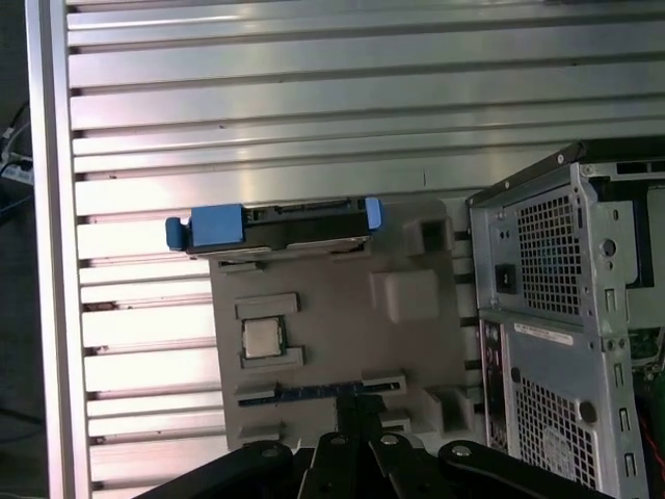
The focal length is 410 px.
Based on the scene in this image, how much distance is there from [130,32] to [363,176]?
0.258 meters

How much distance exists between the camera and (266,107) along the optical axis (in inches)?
15.10

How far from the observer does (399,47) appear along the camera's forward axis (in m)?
0.388

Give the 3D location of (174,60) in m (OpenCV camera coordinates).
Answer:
(-0.147, -0.183, 0.384)

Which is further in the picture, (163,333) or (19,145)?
(19,145)

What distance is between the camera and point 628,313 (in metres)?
0.221

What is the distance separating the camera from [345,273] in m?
0.369

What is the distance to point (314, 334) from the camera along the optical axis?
366mm

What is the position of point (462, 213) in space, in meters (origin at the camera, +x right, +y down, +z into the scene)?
(0.123, -0.039, 0.382)

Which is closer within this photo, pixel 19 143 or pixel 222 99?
pixel 222 99

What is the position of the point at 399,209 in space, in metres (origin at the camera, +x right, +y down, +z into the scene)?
(0.062, -0.042, 0.374)

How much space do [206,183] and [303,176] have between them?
90 millimetres

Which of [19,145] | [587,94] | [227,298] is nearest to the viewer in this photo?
[227,298]

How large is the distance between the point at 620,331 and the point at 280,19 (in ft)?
1.226

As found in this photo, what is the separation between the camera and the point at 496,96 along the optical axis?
388 millimetres

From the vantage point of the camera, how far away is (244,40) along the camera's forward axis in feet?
1.266

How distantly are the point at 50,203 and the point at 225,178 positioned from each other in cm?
16.4

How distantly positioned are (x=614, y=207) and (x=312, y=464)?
0.659 ft

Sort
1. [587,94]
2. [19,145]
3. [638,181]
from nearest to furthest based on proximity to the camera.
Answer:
[638,181], [587,94], [19,145]

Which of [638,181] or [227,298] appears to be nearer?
[638,181]

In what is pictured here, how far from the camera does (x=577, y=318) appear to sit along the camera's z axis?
245 millimetres

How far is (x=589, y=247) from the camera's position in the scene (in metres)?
0.209

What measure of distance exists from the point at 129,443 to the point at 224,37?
0.385 metres
